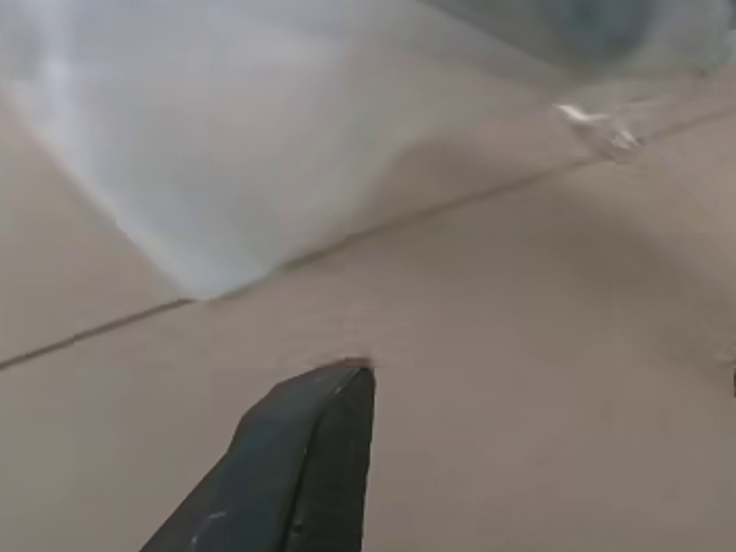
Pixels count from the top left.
From this vantage point, how far off is the surface at (216, 282)?
[a] 0.28 meters [b] 0.44 meters
Answer: a
distance from camera to the surface at (665, 240)?
[a] 1.93 meters [b] 0.91 meters [c] 0.43 meters [d] 4.10 meters
Answer: c
Let me check the distance from the surface at (726, 311) to the surface at (229, 347).
[a] 0.13 meters [b] 0.25 meters
Answer: b
Please report how much more distance separates the camera from the surface at (108, 385) than from the surface at (256, 540).
[a] 0.08 meters [b] 0.17 meters
Answer: b
